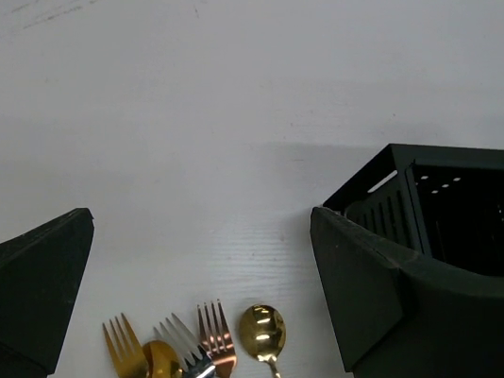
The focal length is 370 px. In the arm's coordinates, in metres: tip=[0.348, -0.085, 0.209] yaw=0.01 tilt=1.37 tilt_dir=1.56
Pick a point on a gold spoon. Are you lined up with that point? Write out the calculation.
Gold spoon: at (165, 369)
Going straight down, the gripper lands at: (186, 296)
Offset right in the picture ≈ -0.016 m
Offset up in the picture ≈ -0.057 m
Picture right, in the arm's axes = (cos(yaw), sin(yaw)) = (cos(0.01), sin(0.01)) = (1.000, 0.010)
Picture up, in the arm's axes = (-sin(yaw), cos(yaw)) = (-0.010, 1.000)
Move = offset right × picture right + offset up × picture up = -0.016 × (1.000, 0.010) + (-0.057) × (-0.010, 1.000) = (-0.015, -0.057) m
New position = tip + move = (0.348, -0.085) + (-0.015, -0.057) = (0.333, -0.142) m
Distance to move = √((-0.015)² + (-0.057)²) = 0.059 m
Lined up (within 0.02 m)? 0.059 ≥ 0.02, so no
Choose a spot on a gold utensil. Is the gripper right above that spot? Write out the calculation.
Gold utensil: at (127, 354)
Going straight down, the gripper lands at: (186, 296)
Offset right in the picture ≈ -0.045 m
Offset up in the picture ≈ -0.047 m
Picture right, in the arm's axes = (cos(yaw), sin(yaw)) = (cos(0.01), sin(0.01)) = (1.000, 0.010)
Picture up, in the arm's axes = (-sin(yaw), cos(yaw)) = (-0.010, 1.000)
Move = offset right × picture right + offset up × picture up = -0.045 × (1.000, 0.010) + (-0.047) × (-0.010, 1.000) = (-0.045, -0.047) m
New position = tip + move = (0.348, -0.085) + (-0.045, -0.047) = (0.303, -0.132) m
Distance to move = √((-0.045)² + (-0.047)²) = 0.065 m
Lined up (within 0.02 m)? 0.065 ≥ 0.02, so no
